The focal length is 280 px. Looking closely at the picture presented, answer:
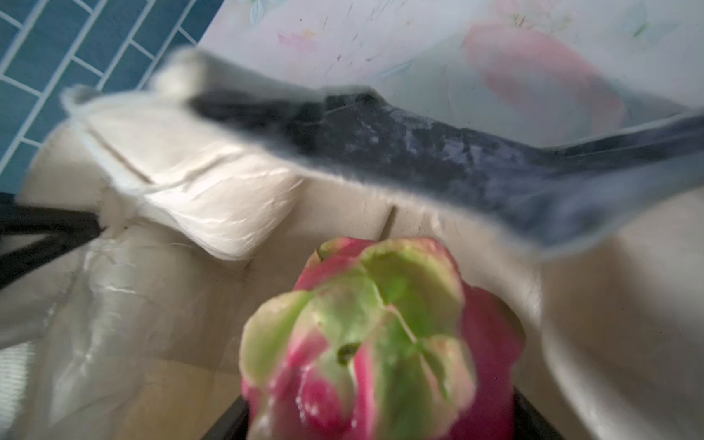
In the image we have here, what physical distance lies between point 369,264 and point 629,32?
329 mm

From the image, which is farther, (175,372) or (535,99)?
(535,99)

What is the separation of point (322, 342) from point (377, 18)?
1.144 feet

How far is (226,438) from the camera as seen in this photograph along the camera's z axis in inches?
2.48

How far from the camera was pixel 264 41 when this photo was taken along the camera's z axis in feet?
1.23

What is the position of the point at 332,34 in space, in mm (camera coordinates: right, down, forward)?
(-20, -201, 335)

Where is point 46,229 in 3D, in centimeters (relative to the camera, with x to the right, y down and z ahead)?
(-14.0, 0.4, 14.0)

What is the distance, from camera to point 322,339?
0.205ft

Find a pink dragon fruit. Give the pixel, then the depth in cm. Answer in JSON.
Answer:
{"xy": [357, 348], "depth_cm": 6.0}

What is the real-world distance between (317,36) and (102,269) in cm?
30.6

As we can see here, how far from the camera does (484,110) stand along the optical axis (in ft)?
0.81

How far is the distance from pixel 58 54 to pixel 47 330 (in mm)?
448

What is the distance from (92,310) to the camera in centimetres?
15.6

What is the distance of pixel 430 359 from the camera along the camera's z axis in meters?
0.06

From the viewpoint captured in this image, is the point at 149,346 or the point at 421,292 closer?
the point at 421,292

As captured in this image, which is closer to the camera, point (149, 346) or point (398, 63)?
point (149, 346)

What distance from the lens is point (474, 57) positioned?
26.4cm

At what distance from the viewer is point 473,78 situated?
25.9cm
